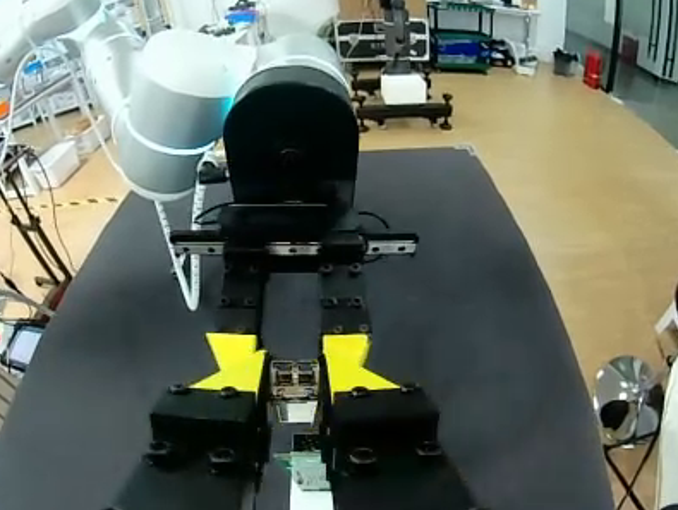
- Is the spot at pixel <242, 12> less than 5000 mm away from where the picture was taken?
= yes
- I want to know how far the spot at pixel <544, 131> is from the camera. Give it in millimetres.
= 2283
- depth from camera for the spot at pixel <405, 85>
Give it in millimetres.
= 2051
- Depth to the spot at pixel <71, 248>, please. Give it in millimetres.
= 1727
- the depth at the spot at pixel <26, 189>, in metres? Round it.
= 2.25
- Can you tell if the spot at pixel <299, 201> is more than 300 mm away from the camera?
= no
